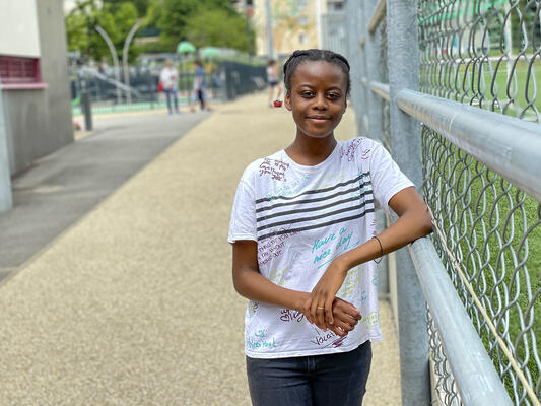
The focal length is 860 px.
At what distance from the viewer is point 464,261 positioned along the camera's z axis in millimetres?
2502

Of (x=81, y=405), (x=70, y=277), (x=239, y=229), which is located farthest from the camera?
(x=70, y=277)

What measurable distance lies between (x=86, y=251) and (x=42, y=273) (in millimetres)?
741

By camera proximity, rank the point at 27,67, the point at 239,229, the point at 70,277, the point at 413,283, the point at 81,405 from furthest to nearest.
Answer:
the point at 27,67 > the point at 70,277 > the point at 81,405 > the point at 413,283 > the point at 239,229

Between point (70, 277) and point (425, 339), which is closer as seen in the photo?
point (425, 339)

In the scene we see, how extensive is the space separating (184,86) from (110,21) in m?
32.6

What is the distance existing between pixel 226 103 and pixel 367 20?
28005 mm

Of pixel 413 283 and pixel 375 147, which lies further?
pixel 413 283

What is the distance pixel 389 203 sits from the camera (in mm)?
2155

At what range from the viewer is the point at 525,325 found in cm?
138

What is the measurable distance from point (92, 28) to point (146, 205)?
193ft

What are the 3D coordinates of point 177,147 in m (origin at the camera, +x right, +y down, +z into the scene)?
(-1.63, -0.97, 15.15)

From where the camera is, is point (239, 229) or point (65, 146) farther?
point (65, 146)

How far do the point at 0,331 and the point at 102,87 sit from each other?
1154 inches

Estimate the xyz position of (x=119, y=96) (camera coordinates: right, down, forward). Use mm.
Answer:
(-5807, -4073, 33254)

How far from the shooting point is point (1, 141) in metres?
9.46

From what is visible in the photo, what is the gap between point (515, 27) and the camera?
235cm

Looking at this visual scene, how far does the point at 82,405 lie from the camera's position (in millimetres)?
4014

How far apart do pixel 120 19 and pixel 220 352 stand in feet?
258

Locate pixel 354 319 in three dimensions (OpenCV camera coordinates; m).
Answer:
(0.19, 0.26, 1.95)

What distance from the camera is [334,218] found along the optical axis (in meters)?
2.21

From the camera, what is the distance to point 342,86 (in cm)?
214

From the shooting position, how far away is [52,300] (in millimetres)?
5782
